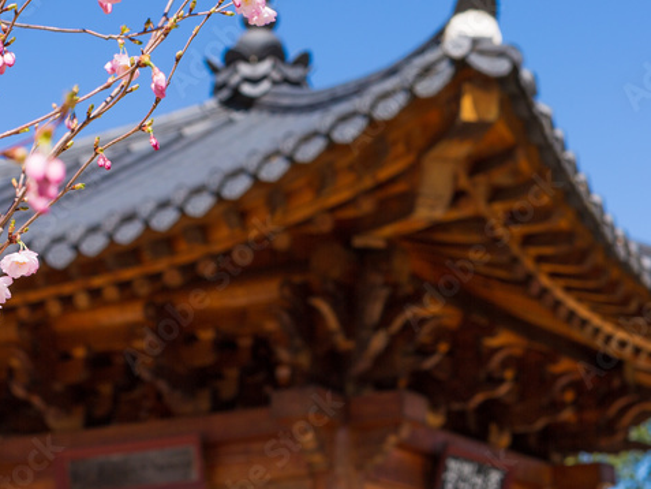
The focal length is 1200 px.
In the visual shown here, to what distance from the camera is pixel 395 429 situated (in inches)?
174

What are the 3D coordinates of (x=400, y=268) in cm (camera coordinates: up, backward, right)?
(-9, -428, 27)

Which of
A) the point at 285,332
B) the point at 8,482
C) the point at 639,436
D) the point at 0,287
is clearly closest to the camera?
the point at 0,287

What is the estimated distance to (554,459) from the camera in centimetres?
609

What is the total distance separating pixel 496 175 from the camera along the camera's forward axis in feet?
12.2

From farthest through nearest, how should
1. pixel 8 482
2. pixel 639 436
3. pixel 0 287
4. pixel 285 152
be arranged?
pixel 639 436, pixel 8 482, pixel 285 152, pixel 0 287

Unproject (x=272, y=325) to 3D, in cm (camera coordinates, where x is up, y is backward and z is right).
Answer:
(-31, -453, -20)

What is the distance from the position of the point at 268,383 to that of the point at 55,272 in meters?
1.10

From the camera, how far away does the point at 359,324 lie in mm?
4394

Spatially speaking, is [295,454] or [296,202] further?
[295,454]

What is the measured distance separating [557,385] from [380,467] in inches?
49.2

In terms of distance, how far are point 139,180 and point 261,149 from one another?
1524 millimetres

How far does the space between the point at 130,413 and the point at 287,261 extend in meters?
1.27

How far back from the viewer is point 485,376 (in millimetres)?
5222

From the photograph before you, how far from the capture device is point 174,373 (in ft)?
15.9

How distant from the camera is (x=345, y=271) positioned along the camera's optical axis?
4.27 m

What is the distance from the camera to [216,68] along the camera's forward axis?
719 cm

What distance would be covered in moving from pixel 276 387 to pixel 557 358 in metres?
1.42

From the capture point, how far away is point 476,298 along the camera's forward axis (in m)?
4.87

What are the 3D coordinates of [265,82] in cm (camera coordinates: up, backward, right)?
(91, -685, -34)

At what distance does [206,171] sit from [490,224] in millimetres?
1216

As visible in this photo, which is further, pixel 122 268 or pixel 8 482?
pixel 8 482
